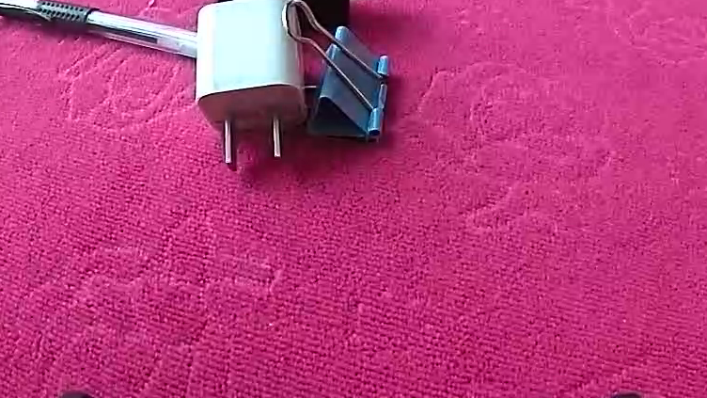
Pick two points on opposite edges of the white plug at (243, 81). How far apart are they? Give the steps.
Physical size ≈ 2.7 cm
Endpoints: (195, 89), (302, 72)
Apparent size = √((302 − 195)² + (89 − 72)²) = 108 px
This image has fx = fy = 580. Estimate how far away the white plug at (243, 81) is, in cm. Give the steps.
Depth = focal length × physical size ÷ apparent size = 580 × 2.7 ÷ 108 = 14.5 cm
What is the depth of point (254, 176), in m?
0.153
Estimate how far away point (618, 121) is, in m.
0.166
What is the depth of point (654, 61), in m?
0.185
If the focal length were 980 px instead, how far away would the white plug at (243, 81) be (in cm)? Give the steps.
Depth = focal length × physical size ÷ apparent size = 980 × 2.7 ÷ 108 = 24.5 cm
